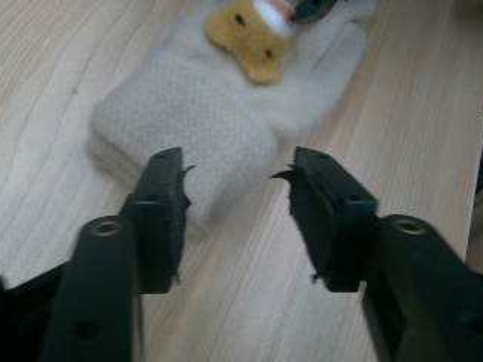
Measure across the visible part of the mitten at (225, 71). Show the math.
Physical size: about 8.1 cm
Edges: (174, 23), (297, 139)
Apparent size = sqrt((297 - 174)^2 + (139 - 23)^2) = 169 px
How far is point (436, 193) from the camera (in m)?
0.193
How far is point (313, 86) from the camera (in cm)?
16.7
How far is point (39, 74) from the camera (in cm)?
17.9
